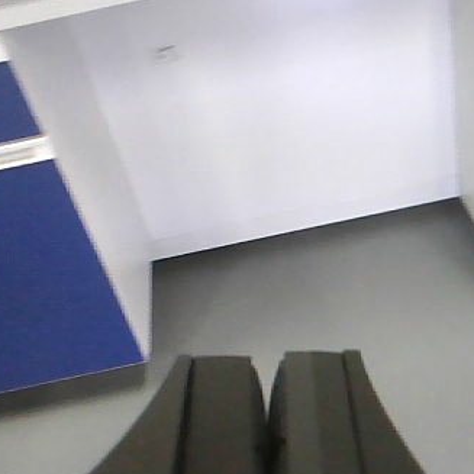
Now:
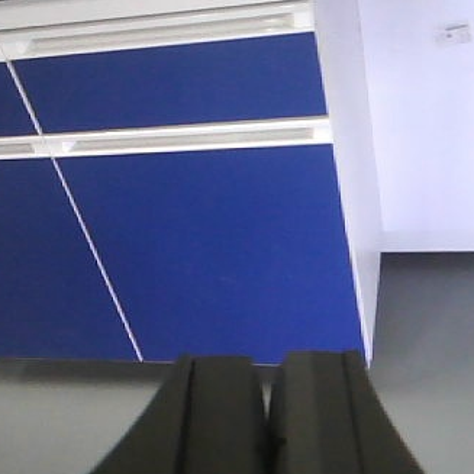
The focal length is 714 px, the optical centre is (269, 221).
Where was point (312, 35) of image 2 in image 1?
[6, 64]
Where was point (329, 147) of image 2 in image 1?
[52, 162]
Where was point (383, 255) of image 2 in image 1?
[154, 263]
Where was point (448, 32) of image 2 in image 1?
[160, 53]
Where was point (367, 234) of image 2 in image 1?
[131, 244]
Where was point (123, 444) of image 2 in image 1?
on the gripper
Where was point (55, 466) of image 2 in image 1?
out of view
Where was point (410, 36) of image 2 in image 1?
[129, 59]
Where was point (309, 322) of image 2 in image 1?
[80, 331]
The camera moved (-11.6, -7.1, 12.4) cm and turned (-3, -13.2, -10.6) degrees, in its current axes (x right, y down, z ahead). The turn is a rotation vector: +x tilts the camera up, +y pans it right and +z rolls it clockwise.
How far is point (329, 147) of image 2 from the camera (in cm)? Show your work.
Same point in image 1: (52, 162)
Lens distortion: small
With the camera's turn undone = (52, 162) rotated by (3, 13.2, 10.6) degrees = (238, 104)
Disparity in x = 238 − 329 = -91 px
Pixels from centre = 238 − 269 = -31 px
Depth = (focal length × move right − pixels from centre × move ahead) / disparity = (714 × (-11.6) − (-31) × 12.4) / (-91) = (-8282.4 − (-384.4)) / (-91) = -7898 / (-91) = 86.8 cm
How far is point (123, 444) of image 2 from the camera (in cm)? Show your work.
Same point in image 1: it moves with the camera, so can't triangulate
Depth ≈ 8.7 cm
